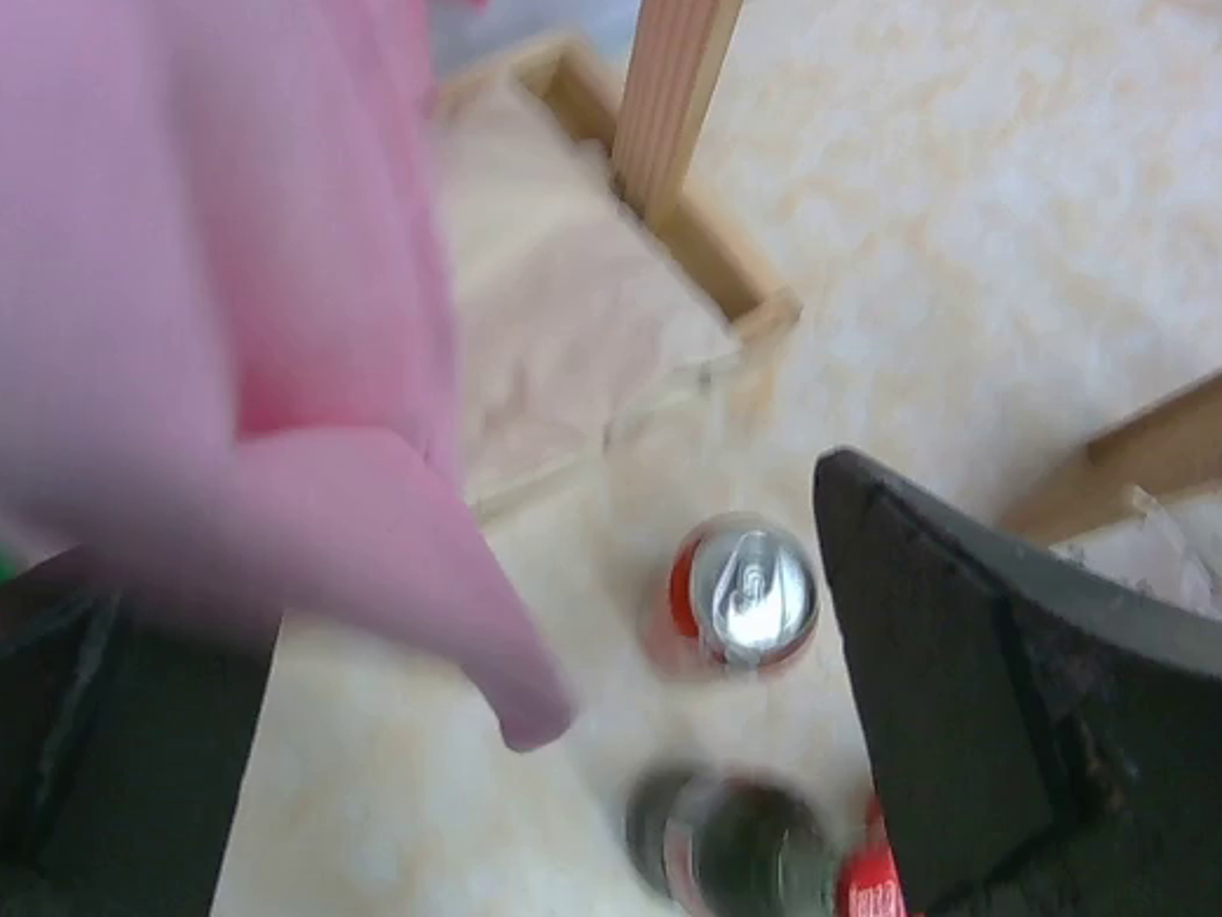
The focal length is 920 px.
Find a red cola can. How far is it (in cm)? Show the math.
Position in the image: (732, 610)
Edge pixels: (730, 514), (730, 671)
Size in the image = 671 - 514 = 157 px
True size ~ 6.4 cm
Depth = focal length * true size / size in the image = 920 * 6.4 / 157 = 37.5 cm
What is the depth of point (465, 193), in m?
0.48
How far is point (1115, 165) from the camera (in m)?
0.62
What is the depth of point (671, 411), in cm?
52.7
